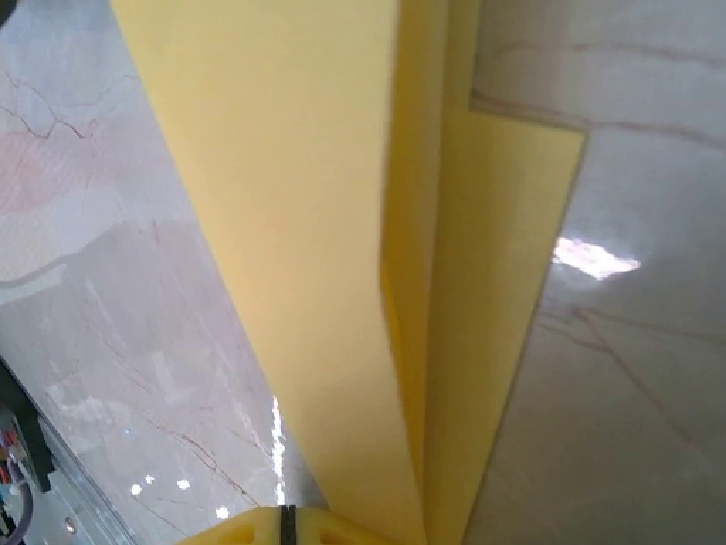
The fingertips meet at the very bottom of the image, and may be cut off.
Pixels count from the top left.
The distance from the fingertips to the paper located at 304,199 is 5.8 cm.
